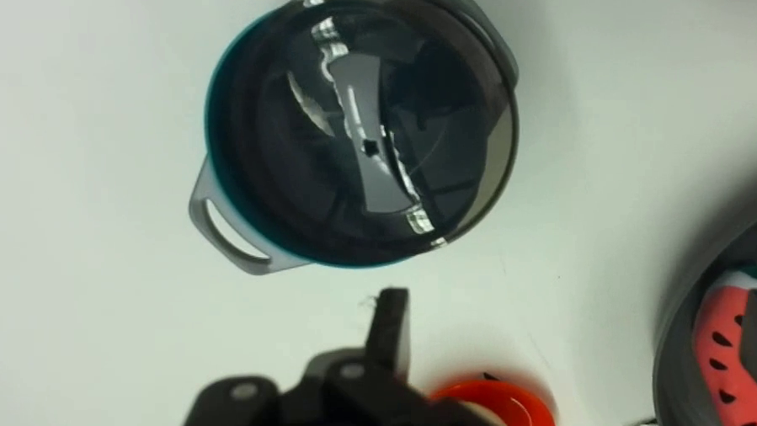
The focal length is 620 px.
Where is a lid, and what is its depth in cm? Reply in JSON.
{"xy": [363, 119], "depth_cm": 22.8}
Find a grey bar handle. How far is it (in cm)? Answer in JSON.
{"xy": [280, 260], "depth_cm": 27.1}
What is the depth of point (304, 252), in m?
0.27
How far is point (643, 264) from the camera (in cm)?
37.0
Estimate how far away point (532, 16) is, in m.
0.31
